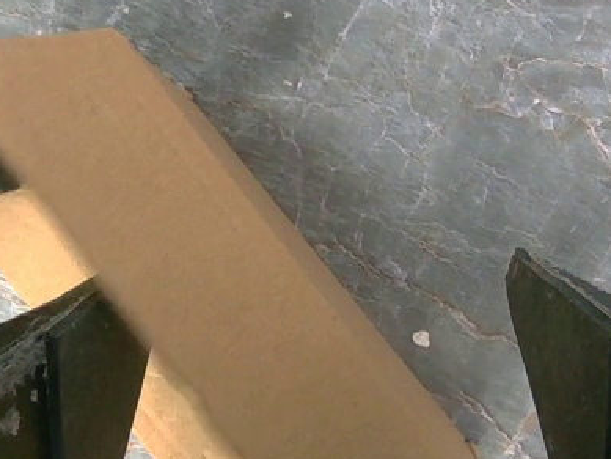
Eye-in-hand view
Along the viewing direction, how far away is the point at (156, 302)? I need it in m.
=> 0.121 m
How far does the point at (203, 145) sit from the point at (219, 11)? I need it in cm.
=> 10.9 cm
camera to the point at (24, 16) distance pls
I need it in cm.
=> 24.5 cm
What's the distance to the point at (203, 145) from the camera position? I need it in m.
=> 0.149 m
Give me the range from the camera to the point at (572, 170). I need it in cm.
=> 22.7 cm
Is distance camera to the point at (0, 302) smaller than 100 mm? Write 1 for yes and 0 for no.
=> 0
